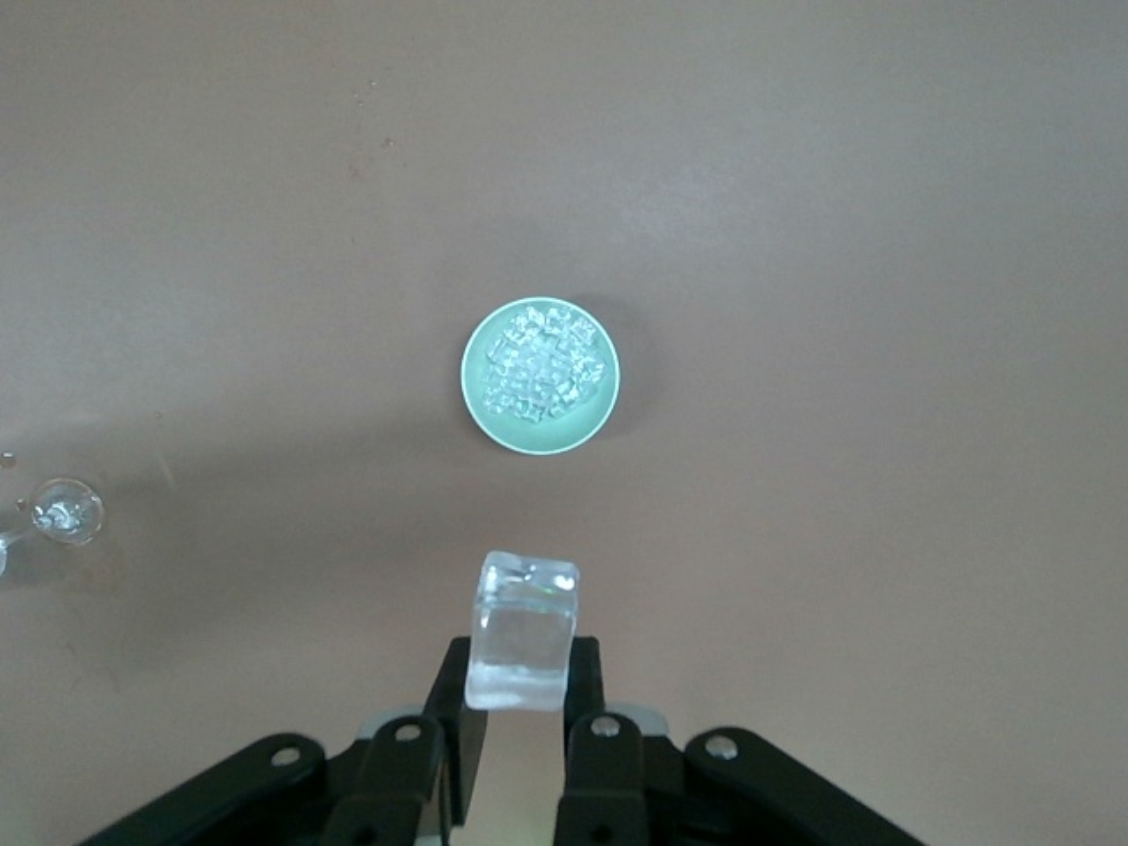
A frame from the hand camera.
Determine the physical width of the green bowl located at (522, 436).
It measures about 135 millimetres.
the depth at the green bowl located at (522, 436)?
The green bowl located at (522, 436) sits about 599 millimetres away.
